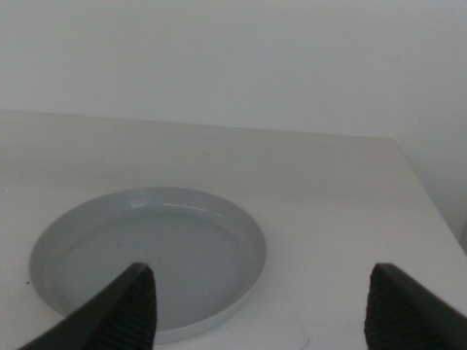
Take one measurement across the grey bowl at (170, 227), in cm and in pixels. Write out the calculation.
True size ≈ 18.7 cm
Edge pixels: (47, 228), (252, 288)
Size in the image = √((252 - 47)² + (288 - 228)²) = 214 px
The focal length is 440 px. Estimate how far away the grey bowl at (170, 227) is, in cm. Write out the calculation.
Distance from the camera = focal length · true size / size in the image = 440 · 18.7 / 214 = 38.4 cm
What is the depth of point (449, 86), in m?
0.616
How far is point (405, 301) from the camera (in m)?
0.095
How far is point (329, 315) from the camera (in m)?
0.345
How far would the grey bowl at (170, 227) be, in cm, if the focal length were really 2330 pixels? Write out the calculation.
Distance from the camera = focal length · true size / size in the image = 2330 · 18.7 / 214 = 203.6 cm
